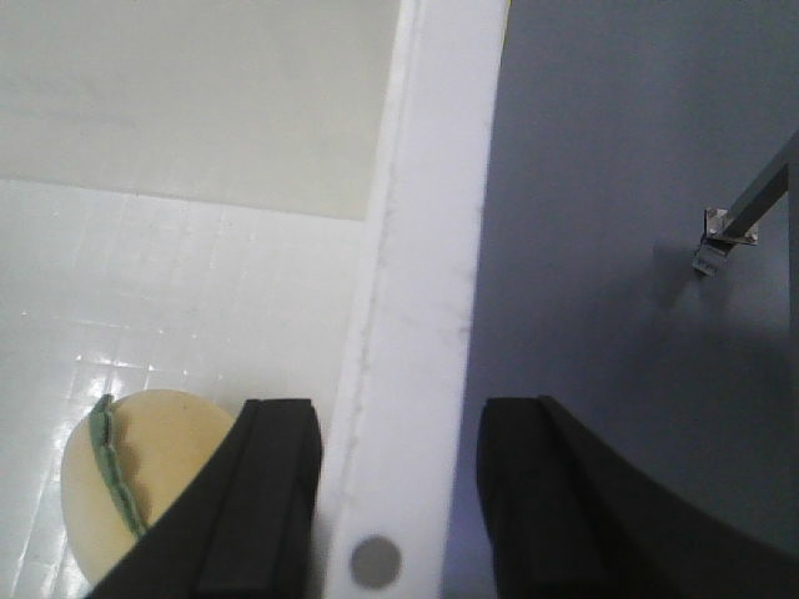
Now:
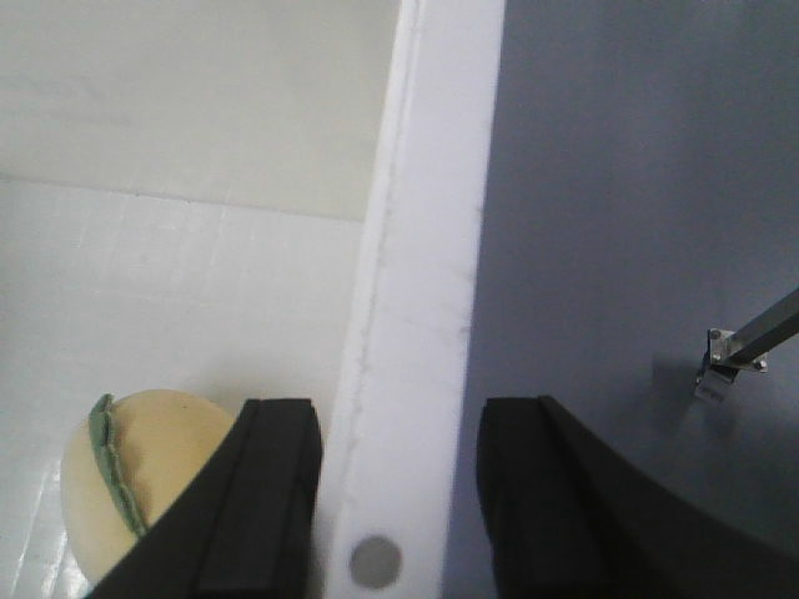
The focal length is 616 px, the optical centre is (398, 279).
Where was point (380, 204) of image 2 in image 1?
moved
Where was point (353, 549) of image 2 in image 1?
moved
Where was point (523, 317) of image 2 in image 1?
[536, 200]
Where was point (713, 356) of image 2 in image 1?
[709, 231]
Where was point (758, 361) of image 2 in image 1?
[750, 234]
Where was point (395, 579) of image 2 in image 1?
moved
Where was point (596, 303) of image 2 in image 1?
[602, 190]
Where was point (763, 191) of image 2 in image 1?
[756, 89]
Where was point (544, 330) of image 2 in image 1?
[555, 211]
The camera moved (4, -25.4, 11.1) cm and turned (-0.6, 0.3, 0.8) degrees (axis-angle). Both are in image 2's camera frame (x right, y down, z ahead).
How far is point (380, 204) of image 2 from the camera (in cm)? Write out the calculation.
Match in image 1: it moved, so can't triangulate
Depth by eye ≈ 11.2 cm
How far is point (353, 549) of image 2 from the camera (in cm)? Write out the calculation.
Match in image 1: it moved, so can't triangulate
Depth by eye ≈ 8.6 cm
